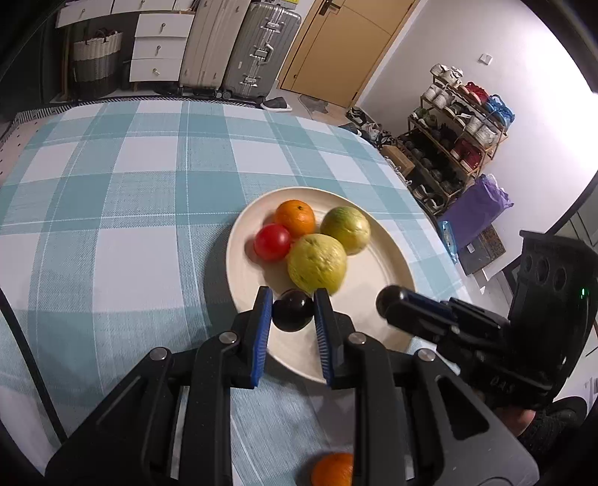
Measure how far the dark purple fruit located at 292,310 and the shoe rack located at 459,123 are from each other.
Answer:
The segment joining the dark purple fruit located at 292,310 and the shoe rack located at 459,123 has a length of 162.6 cm.
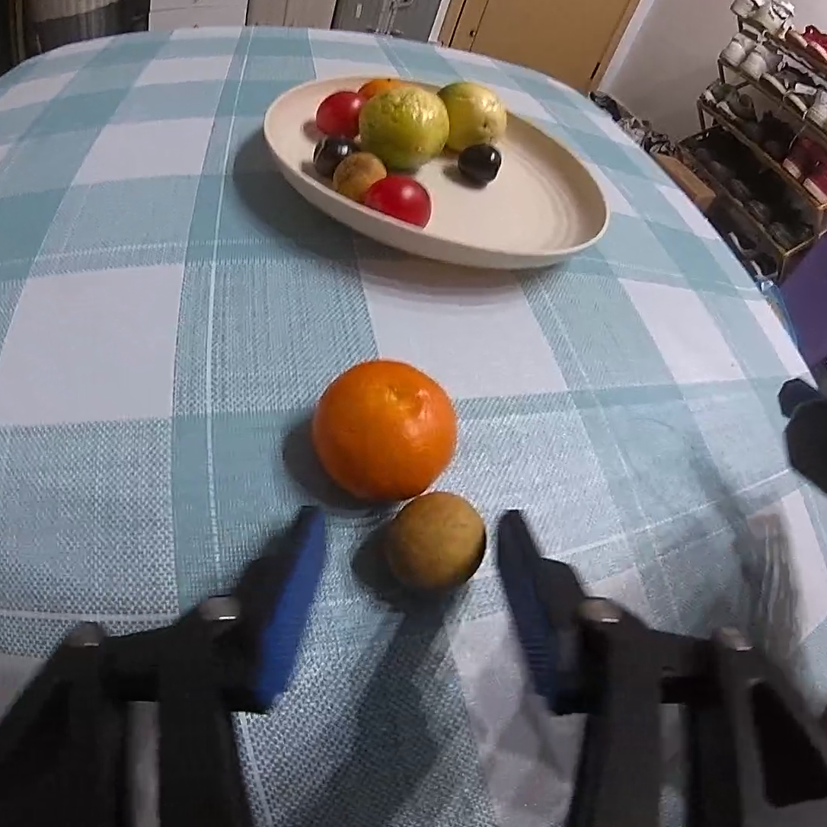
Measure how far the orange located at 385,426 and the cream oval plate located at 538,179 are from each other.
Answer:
The segment joining the orange located at 385,426 and the cream oval plate located at 538,179 has a length of 23.5 cm.
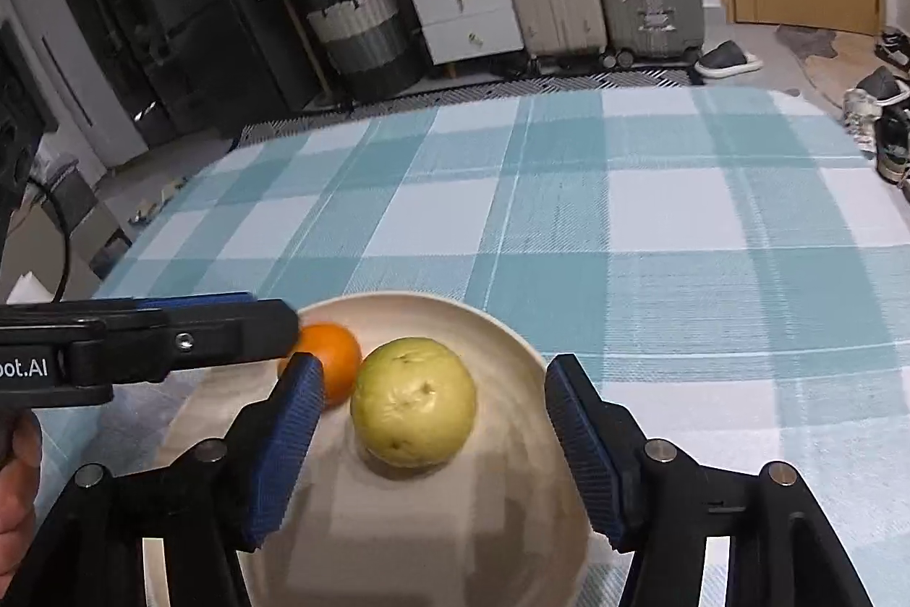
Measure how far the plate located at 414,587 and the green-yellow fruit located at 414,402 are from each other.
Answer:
The segment joining the plate located at 414,587 and the green-yellow fruit located at 414,402 has a length of 7.3 cm.
